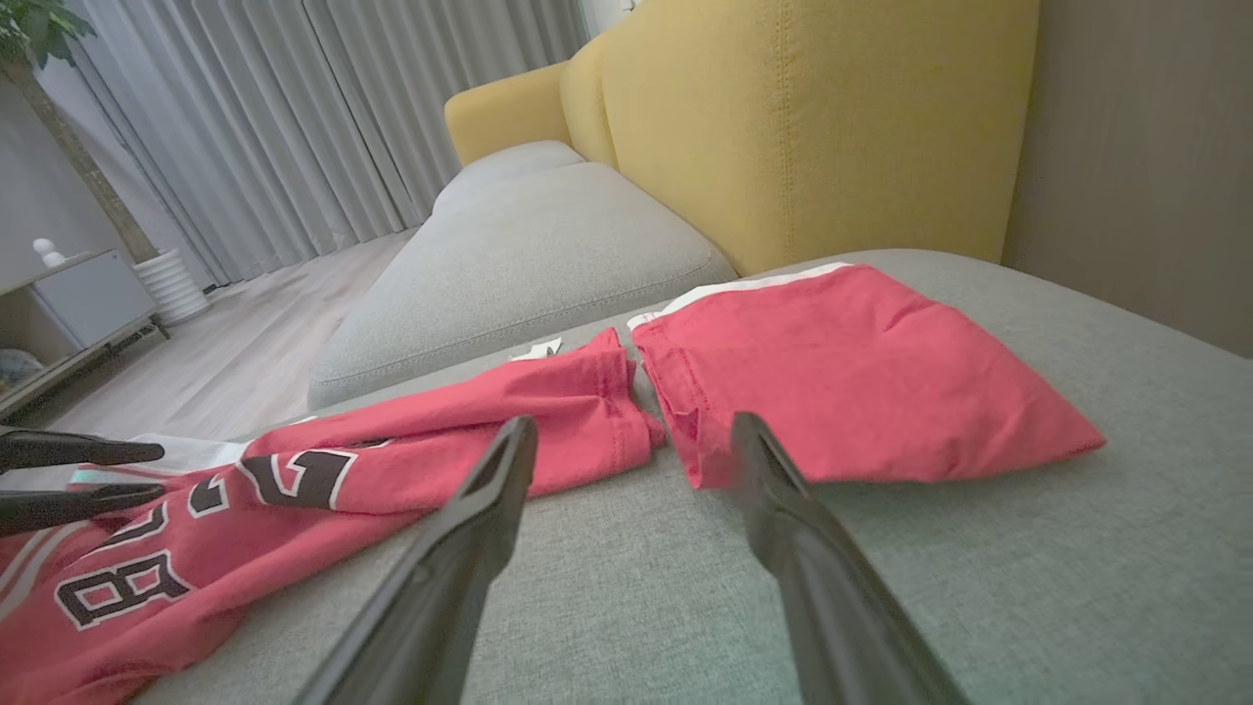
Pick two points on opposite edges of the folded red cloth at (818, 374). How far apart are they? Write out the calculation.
Real size ≈ 15.6 cm
Opposite edges: (651, 379), (1030, 368)
Size in the image = √((1030 - 651)² + (379 - 368)²) = 379 px
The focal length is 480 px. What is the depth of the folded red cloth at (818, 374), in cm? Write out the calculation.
Depth = focal length · real size / size in the image = 480 · 15.6 / 379 = 19.8 cm
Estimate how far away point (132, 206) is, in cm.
274.1
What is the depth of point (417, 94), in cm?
299.3
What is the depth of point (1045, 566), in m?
0.15
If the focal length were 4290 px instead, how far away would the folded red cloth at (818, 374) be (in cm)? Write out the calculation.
Depth = focal length · real size / size in the image = 4290 · 15.6 / 379 = 176.6 cm
